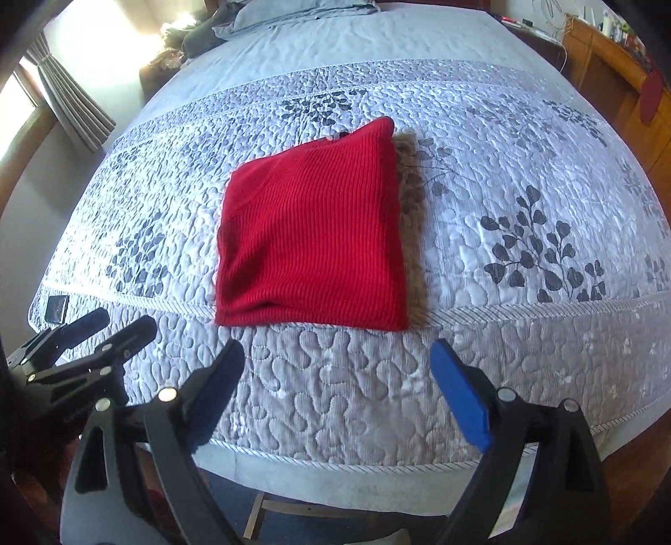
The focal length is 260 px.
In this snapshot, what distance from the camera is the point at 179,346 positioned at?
10.38 inches

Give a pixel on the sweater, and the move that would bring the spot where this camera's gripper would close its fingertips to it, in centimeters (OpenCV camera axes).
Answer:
[310, 234], offset (-3.0, -8.3, 15.2)

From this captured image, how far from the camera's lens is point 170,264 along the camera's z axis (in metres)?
0.322

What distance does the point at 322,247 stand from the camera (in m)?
0.272

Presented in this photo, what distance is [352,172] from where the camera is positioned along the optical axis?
295 millimetres

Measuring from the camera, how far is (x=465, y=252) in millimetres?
248

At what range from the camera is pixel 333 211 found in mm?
282

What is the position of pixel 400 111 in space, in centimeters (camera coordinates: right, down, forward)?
(11.0, -28.7, 37.3)

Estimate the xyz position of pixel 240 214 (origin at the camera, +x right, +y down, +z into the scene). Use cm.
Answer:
(-12.8, -8.2, 31.8)

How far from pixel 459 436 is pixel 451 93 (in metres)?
0.548

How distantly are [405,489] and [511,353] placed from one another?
0.556 ft

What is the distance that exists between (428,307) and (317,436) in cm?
16.6

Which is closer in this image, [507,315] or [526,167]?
[507,315]

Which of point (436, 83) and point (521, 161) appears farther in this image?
point (436, 83)

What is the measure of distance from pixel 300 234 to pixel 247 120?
373mm

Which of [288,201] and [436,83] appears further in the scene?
[436,83]

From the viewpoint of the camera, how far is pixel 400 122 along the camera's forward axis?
359 millimetres

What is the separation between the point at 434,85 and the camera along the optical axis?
15.40 inches
